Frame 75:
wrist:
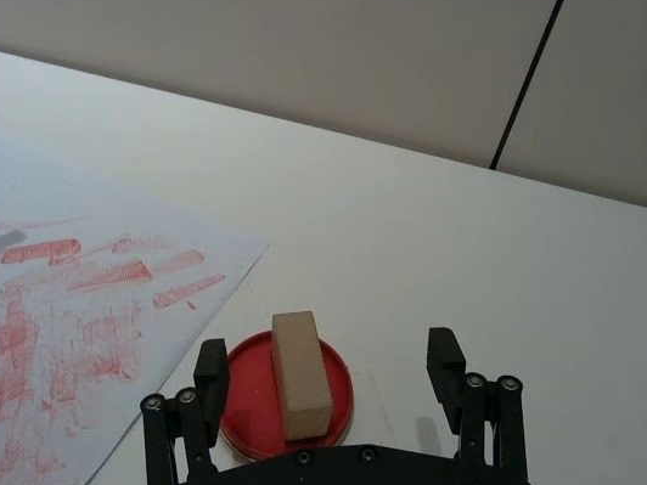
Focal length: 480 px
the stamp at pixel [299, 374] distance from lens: 18.7cm
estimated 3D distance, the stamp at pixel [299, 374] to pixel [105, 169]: 22.8cm
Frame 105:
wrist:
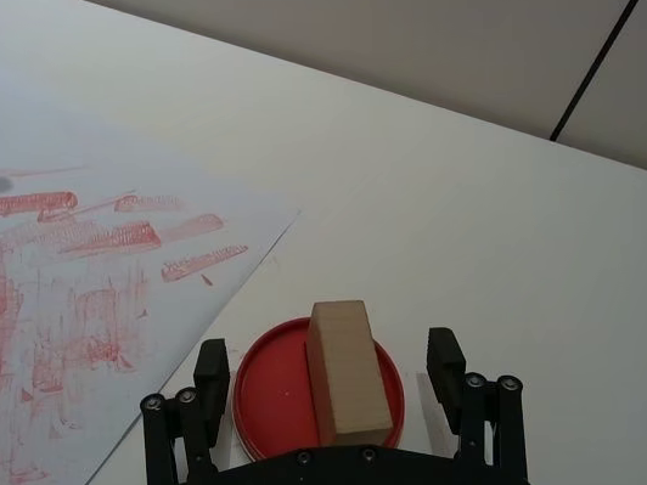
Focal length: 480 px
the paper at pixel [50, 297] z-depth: 19.8cm
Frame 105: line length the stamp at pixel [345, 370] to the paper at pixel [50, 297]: 13.1cm
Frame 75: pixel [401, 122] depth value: 40.1cm
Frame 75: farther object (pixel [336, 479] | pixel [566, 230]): pixel [566, 230]
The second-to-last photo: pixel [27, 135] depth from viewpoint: 34.9cm
